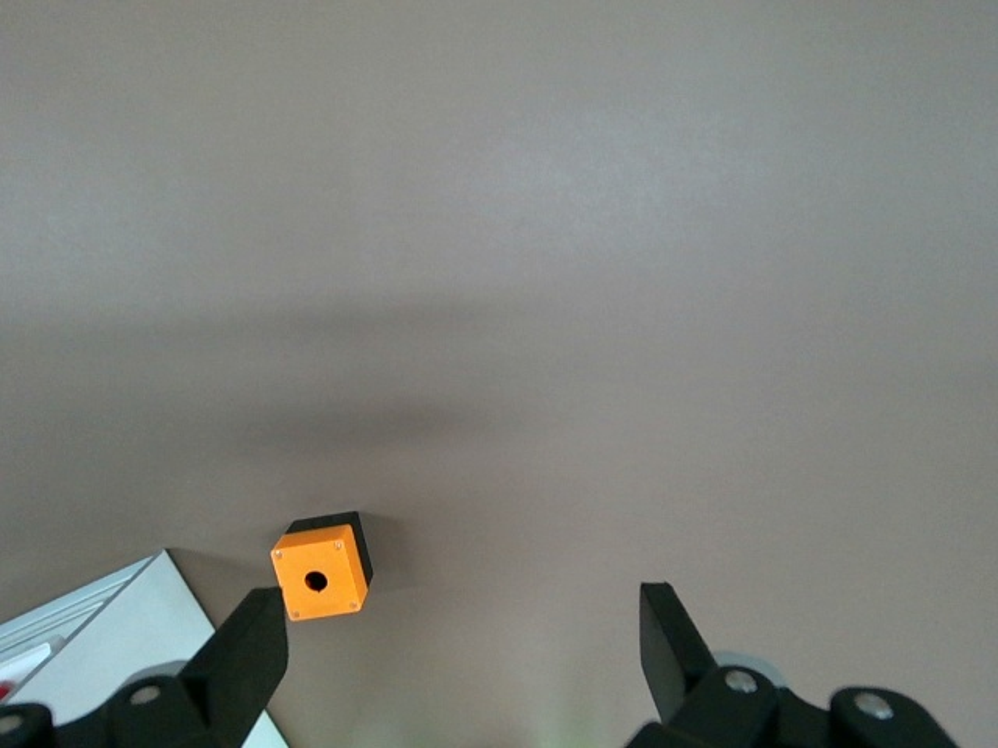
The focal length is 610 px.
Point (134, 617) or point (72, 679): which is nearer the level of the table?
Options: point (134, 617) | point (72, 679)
point (134, 617)
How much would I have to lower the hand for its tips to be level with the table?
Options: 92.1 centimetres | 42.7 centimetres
42.7 centimetres
